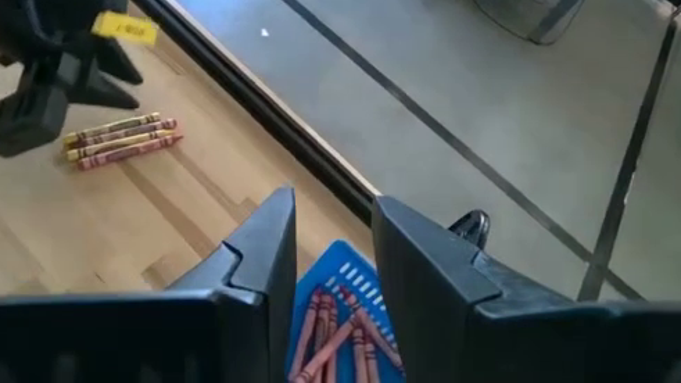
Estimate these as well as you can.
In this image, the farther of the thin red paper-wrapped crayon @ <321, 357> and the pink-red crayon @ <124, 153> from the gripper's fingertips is the pink-red crayon.
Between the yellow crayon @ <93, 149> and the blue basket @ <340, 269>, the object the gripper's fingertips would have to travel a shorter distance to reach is the blue basket.
